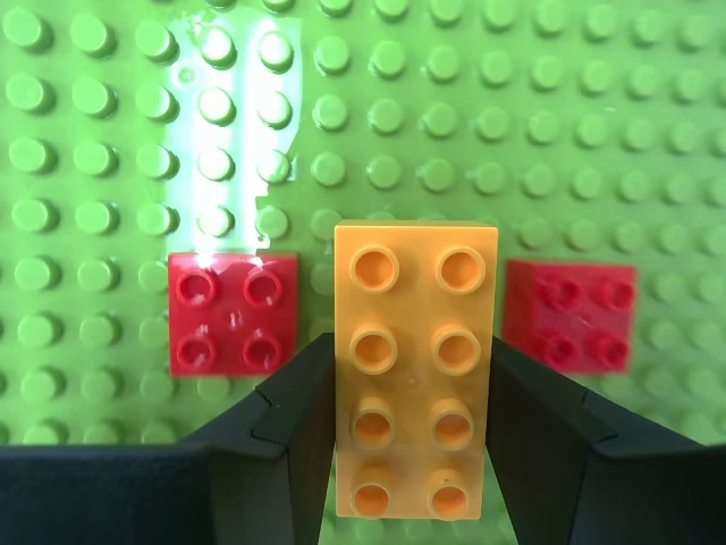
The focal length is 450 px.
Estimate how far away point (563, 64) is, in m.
0.136
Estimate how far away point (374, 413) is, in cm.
9.3
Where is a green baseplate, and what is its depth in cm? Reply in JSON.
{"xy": [172, 125], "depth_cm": 12.6}
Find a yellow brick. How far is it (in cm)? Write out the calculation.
Location: (414, 281)
Opposite edges: (407, 517), (416, 221)
Apparent size = √((416 − 407)² + (517 − 221)²) = 296 px
Actual size ≈ 6.4 cm
Depth = focal length × actual size ÷ apparent size = 450 × 6.4 ÷ 296 = 9.7 cm
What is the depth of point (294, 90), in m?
0.128
